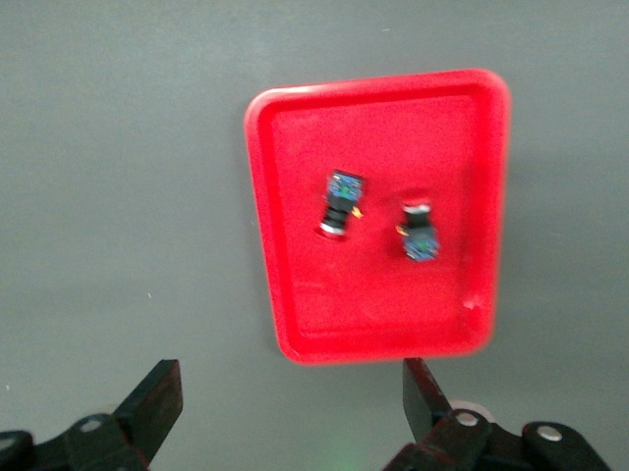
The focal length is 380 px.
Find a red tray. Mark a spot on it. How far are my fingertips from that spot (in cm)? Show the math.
Where the fingertips would meet: pixel (293, 383), depth ≈ 16.4 cm
Red tray: pixel (423, 136), depth ≈ 41.2 cm
Forward = object depth − fingertip depth = 41.2 − 16.4 = 24.8 cm
Right of the fingertips ≈ 12.5 cm
Down from the fingertips ≈ -17.4 cm
Straight-line distance = √(forward² + right² + down²) = √(24.8² + 12.5² + (-17.4)²) = 32.8 cm
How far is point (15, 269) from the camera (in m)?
0.476
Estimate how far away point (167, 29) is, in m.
0.380
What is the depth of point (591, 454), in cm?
9.0
